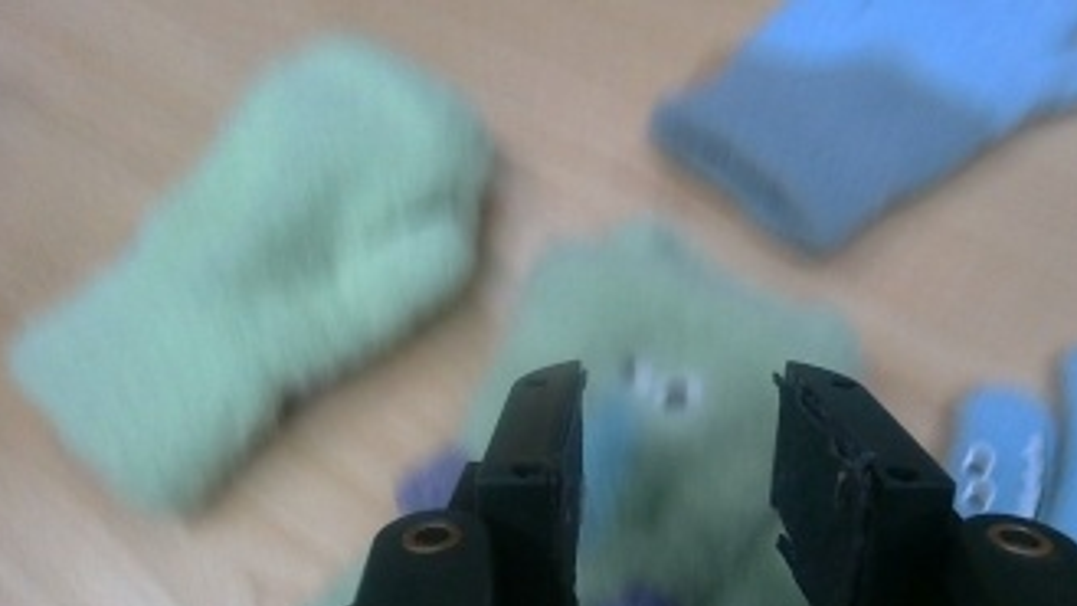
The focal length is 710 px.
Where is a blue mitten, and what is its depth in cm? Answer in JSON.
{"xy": [869, 90], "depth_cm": 17.3}
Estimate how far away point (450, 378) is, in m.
0.161
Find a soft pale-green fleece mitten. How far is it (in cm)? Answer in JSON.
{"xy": [302, 250], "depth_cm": 15.1}
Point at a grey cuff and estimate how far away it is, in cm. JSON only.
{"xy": [823, 142], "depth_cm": 16.4}
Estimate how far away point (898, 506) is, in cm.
7.1
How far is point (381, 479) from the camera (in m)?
0.151
